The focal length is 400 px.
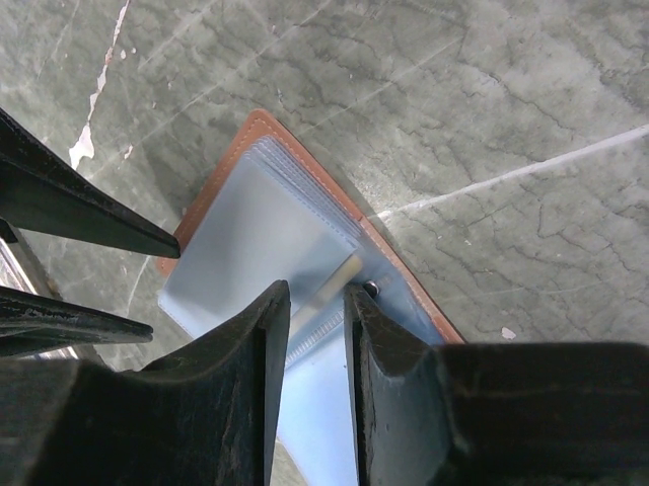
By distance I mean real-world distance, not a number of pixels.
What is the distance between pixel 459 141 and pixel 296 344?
10.1 centimetres

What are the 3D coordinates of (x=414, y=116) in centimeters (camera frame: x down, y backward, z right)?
(-3.9, -12.7, 2.6)

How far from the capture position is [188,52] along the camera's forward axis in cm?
17.0

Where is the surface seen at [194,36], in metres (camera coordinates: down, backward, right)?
(-0.086, -0.166, -0.058)

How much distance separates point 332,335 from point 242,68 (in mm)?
111

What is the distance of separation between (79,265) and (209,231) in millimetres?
157

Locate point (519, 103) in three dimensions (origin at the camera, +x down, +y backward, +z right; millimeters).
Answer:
(-38, -111, 53)

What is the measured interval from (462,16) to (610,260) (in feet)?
0.263

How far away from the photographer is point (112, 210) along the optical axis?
0.148 m

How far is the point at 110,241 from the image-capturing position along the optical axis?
0.166 m

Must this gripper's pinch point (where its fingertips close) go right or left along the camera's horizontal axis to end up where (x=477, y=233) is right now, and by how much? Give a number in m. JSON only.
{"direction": "right", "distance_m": 0.049}

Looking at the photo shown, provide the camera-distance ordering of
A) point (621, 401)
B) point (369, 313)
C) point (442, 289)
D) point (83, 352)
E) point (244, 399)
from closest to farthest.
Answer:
1. point (621, 401)
2. point (244, 399)
3. point (369, 313)
4. point (442, 289)
5. point (83, 352)

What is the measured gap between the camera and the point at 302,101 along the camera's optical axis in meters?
0.147

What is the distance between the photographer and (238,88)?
0.161 metres

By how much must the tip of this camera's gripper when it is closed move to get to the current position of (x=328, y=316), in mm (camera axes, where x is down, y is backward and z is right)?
(13, -4, 2)

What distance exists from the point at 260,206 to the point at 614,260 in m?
0.115

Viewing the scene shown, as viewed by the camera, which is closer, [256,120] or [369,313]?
[369,313]

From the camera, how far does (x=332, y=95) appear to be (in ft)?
0.461

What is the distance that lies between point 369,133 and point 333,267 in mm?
49

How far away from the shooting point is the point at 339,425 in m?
0.165

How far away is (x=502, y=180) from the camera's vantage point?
11.8 cm

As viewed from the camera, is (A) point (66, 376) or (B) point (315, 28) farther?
(B) point (315, 28)

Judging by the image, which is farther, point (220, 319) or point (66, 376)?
point (220, 319)

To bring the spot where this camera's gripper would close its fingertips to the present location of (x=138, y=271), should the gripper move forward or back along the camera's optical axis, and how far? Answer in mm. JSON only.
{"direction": "forward", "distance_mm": 83}

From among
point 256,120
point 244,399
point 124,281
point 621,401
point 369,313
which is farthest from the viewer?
point 124,281

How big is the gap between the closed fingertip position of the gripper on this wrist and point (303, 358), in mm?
38

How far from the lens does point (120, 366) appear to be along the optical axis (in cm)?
27.4
